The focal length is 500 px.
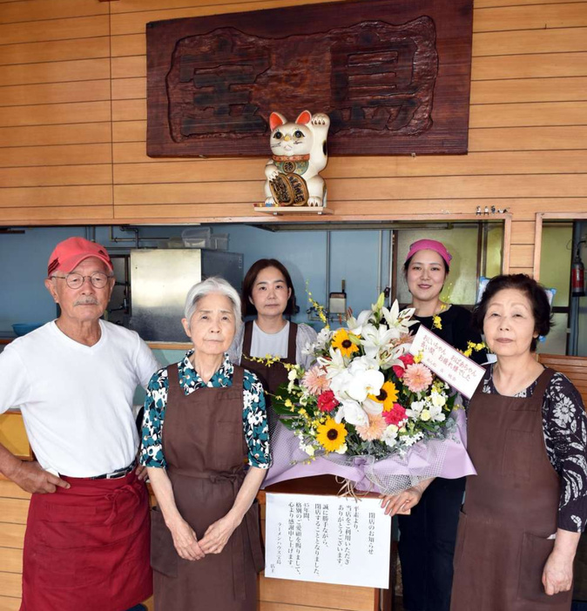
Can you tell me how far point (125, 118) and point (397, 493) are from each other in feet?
8.97

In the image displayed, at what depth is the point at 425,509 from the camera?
2.18 metres

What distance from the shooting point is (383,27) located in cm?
280

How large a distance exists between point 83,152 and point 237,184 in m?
1.05

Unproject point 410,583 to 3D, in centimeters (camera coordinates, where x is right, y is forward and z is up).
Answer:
(53, 230, -127)

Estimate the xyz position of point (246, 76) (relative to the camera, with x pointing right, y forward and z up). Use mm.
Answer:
(-273, 2961, 1346)

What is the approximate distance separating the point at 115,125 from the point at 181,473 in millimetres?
2394

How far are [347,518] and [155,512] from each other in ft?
2.22

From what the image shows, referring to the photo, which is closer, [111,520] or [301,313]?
[111,520]

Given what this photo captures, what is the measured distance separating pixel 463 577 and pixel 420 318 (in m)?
1.10

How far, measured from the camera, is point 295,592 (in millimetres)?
1908

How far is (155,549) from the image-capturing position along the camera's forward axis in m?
1.76

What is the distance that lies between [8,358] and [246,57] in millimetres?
2161

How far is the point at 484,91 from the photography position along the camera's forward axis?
279 cm

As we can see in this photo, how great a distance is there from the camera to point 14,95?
3299 mm

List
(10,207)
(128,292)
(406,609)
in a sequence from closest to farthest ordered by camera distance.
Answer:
(406,609) < (10,207) < (128,292)

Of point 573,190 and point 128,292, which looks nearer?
point 573,190

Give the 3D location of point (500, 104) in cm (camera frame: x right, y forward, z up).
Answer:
(114, 279, 111)

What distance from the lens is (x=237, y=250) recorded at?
6.05 meters

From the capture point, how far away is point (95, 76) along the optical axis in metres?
3.19

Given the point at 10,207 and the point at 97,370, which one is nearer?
the point at 97,370

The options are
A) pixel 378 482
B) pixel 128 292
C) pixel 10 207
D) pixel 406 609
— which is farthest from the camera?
pixel 128 292

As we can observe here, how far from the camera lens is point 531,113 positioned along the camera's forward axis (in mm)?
2771
